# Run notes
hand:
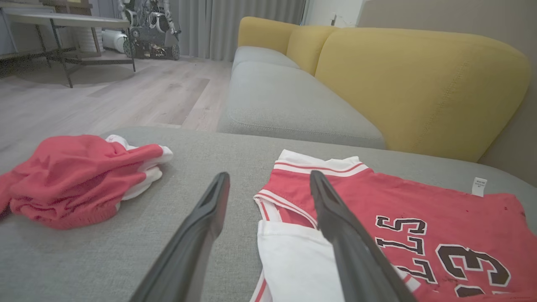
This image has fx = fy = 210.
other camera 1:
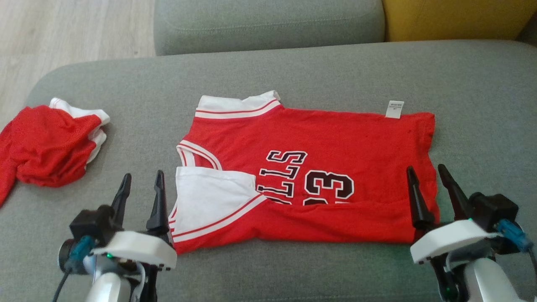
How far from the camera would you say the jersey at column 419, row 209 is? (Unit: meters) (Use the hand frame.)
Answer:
0.297 m
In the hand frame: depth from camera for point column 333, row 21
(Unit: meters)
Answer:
2.072 m
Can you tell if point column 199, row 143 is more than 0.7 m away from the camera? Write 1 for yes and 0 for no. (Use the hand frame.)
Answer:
0
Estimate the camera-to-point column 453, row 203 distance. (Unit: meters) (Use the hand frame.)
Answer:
0.324 m
